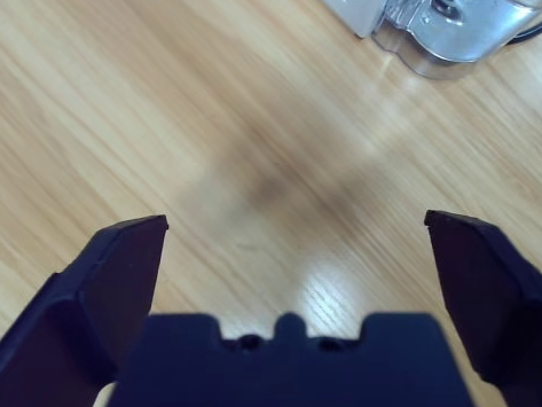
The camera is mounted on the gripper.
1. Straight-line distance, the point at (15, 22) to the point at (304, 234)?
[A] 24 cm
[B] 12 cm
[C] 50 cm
[A] 24 cm
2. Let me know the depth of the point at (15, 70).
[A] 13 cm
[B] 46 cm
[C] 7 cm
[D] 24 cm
[D] 24 cm
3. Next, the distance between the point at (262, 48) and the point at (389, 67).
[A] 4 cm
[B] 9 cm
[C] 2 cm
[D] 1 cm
[B] 9 cm
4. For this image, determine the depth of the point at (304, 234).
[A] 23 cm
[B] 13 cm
[A] 23 cm
